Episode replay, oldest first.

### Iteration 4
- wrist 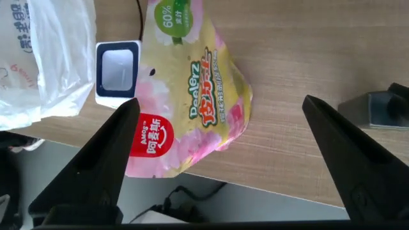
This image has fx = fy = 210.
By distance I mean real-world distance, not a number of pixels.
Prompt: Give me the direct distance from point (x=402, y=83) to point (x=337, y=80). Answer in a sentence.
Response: The real-world distance between point (x=402, y=83) and point (x=337, y=80) is approximately 7.5 cm.

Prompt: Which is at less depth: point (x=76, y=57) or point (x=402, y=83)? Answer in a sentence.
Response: Checking point (x=76, y=57) against point (x=402, y=83), the one with less depth is point (x=402, y=83).

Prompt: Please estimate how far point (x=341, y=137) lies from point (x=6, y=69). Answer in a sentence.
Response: A straight line from point (x=341, y=137) to point (x=6, y=69) would be 61.5 cm long.


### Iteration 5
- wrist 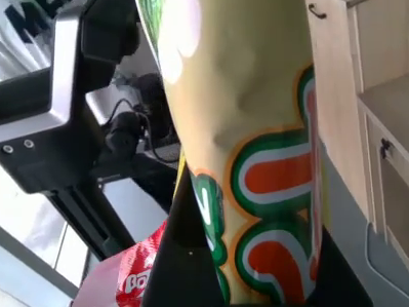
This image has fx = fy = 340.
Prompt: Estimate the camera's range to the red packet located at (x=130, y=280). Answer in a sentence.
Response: The red packet located at (x=130, y=280) sits 10.5 cm from the camera.

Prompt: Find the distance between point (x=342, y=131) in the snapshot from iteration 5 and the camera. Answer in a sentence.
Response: Seen from the camera, point (x=342, y=131) in the snapshot from iteration 5 lies at a depth of 125.9 cm.


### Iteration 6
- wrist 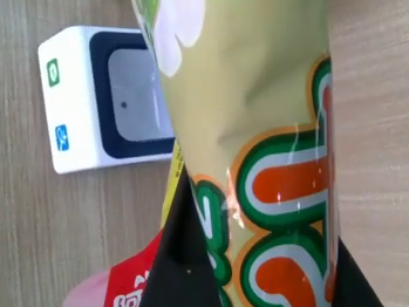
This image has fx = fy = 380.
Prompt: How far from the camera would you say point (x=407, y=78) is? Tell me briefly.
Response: Point (x=407, y=78) has a depth from the camera of 44.9 cm.

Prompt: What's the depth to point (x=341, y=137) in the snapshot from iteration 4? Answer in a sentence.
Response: From where the picture was taken, point (x=341, y=137) in the snapshot from iteration 4 is about 8.8 cm away.


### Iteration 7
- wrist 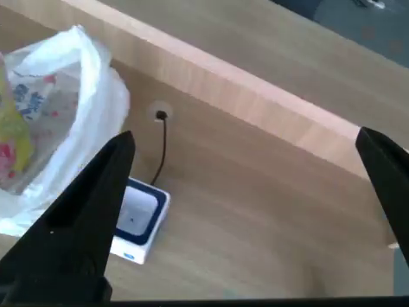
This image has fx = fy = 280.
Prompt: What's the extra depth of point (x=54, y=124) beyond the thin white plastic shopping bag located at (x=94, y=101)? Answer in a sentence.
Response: Measured from the camera, point (x=54, y=124) sits behind the thin white plastic shopping bag located at (x=94, y=101) by 10.3 cm.

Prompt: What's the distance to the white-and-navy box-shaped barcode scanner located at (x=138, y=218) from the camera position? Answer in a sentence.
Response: The camera is separated from the white-and-navy box-shaped barcode scanner located at (x=138, y=218) by 44.2 cm.

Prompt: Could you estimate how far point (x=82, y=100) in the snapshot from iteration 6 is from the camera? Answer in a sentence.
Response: The camera sees point (x=82, y=100) in the snapshot from iteration 6 at a depth of 24.6 cm.


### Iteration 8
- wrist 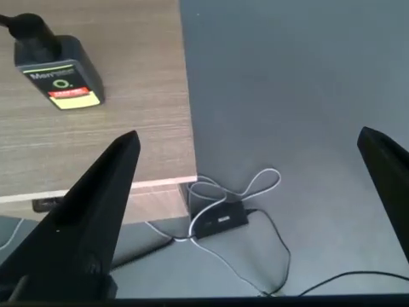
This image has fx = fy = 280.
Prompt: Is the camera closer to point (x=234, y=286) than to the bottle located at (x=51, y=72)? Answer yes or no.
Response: No.

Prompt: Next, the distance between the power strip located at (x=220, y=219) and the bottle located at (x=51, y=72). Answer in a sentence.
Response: The estimated distance from the bottle located at (x=51, y=72) to the power strip located at (x=220, y=219) is 83.2 cm.

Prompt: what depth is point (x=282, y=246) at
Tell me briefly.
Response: The camera is separated from point (x=282, y=246) by 104.0 cm.

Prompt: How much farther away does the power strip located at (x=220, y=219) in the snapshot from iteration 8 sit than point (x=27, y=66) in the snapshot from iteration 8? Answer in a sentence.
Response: The power strip located at (x=220, y=219) in the snapshot from iteration 8 sits deeper in the scene than point (x=27, y=66) in the snapshot from iteration 8, by 74.2 cm.

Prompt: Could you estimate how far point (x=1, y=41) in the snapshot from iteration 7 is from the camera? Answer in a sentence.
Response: Point (x=1, y=41) in the snapshot from iteration 7 is at a depth of 61.5 cm.

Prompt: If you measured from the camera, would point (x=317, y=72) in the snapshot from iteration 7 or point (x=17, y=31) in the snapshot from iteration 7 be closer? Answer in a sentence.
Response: Comparing how far point (x=317, y=72) in the snapshot from iteration 7 and point (x=17, y=31) in the snapshot from iteration 7 are from the camera, the nearer is point (x=317, y=72) in the snapshot from iteration 7.

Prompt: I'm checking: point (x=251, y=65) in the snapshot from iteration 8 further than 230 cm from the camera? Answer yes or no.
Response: No.

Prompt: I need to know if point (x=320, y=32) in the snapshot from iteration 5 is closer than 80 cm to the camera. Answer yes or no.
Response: No.

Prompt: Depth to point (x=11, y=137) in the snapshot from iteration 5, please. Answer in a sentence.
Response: Looking through the camera, point (x=11, y=137) in the snapshot from iteration 5 is about 24.5 cm away.

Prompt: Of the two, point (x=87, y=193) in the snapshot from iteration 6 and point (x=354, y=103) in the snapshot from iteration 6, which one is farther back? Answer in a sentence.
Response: Depth comparison of point (x=87, y=193) in the snapshot from iteration 6 and point (x=354, y=103) in the snapshot from iteration 6: the farther is point (x=354, y=103) in the snapshot from iteration 6.

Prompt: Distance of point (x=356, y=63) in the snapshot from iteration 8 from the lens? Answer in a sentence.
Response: Point (x=356, y=63) in the snapshot from iteration 8 has a depth from the camera of 130.6 cm.

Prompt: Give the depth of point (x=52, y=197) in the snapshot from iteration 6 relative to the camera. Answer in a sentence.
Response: Measured from the camera, point (x=52, y=197) in the snapshot from iteration 6 is 27.9 cm away.

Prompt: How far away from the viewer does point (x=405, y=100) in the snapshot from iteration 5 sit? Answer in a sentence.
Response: The camera is separated from point (x=405, y=100) in the snapshot from iteration 5 by 85.3 cm.

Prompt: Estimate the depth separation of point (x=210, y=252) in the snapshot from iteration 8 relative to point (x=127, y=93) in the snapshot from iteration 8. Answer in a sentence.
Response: From the viewpoint, point (x=210, y=252) in the snapshot from iteration 8 is farther than point (x=127, y=93) in the snapshot from iteration 8 by approximately 61.7 cm.

